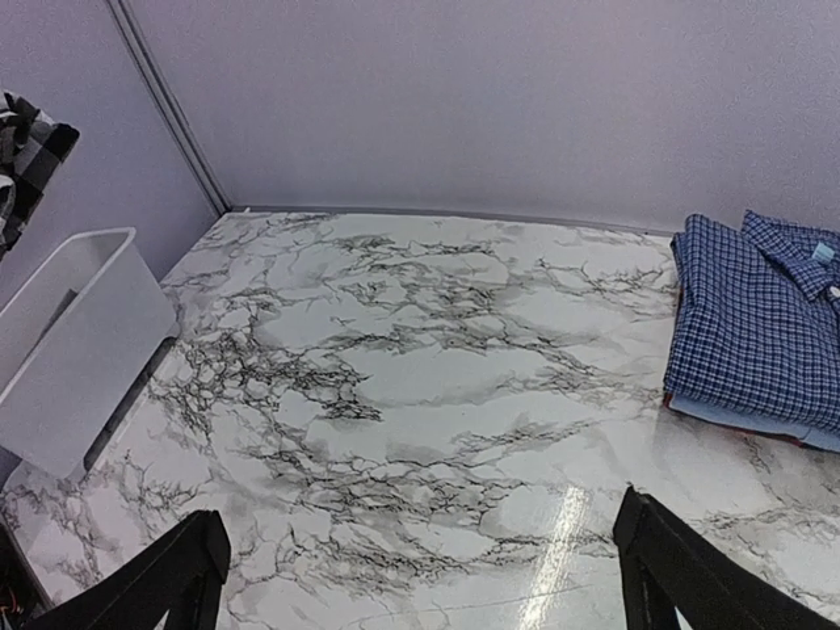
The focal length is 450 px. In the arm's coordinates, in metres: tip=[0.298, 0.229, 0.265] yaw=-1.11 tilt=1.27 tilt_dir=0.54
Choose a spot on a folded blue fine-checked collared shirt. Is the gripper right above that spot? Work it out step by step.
Folded blue fine-checked collared shirt: pixel (747, 315)
Spot straight below the gripper: below the image
Gap right in the image: about 0.231 m
Gap up in the image: about 0.168 m
Image right, in the arm's axes = (cos(yaw), sin(yaw)) = (cos(-1.11), sin(-1.11)) = (0.445, -0.896)
Image up, in the arm's axes = (-sin(yaw), cos(yaw)) = (0.896, 0.445)
Move = gap right * image right + gap up * image up = 0.231 * (0.445, -0.896) + 0.168 * (0.896, 0.445) = (0.253, -0.132) m
New position = tip + move = (0.298, 0.229) + (0.253, -0.132) = (0.551, 0.097) m
Distance to move = sqrt(0.253^2 + (-0.132)^2) = 0.285 m
Lined up (within 0.02 m)? 0.285 >= 0.02, so no
